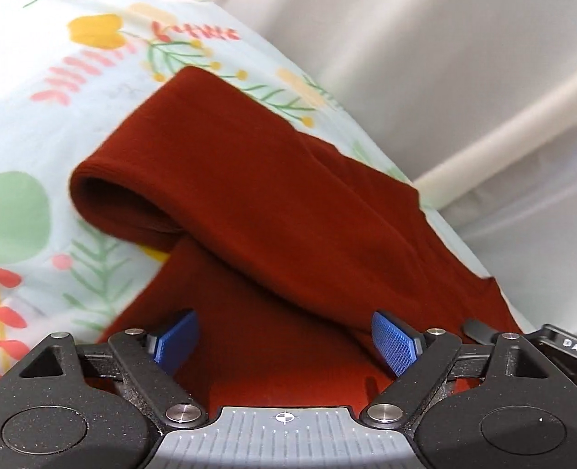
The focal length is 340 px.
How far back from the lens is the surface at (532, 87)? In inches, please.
The surface at (532, 87) sits about 11.7 inches away.
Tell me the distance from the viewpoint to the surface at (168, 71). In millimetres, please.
Looks like 247 millimetres.
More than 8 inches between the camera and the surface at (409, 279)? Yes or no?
yes
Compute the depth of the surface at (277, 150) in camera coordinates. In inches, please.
Depth: 9.0 inches.
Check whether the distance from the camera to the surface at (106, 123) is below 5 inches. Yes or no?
no
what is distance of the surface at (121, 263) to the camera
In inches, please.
6.1 inches or so.
